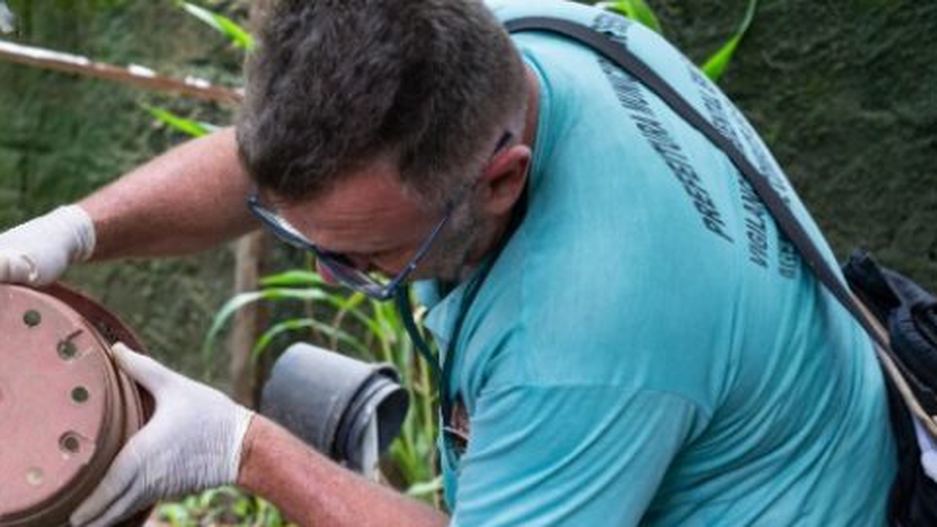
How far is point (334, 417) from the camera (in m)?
2.051
